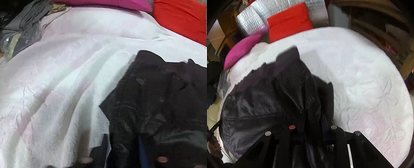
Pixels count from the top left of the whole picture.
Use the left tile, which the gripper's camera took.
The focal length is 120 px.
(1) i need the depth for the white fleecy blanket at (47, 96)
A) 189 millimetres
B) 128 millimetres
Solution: A) 189 millimetres
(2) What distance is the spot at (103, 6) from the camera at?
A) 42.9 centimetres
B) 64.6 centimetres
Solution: A) 42.9 centimetres
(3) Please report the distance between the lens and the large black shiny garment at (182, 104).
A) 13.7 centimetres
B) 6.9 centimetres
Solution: A) 13.7 centimetres
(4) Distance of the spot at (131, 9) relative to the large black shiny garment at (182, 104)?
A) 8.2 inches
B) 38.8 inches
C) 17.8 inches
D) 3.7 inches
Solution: C) 17.8 inches
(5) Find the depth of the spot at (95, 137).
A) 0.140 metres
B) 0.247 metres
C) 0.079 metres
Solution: A) 0.140 metres
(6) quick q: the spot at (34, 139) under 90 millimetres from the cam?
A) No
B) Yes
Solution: A) No
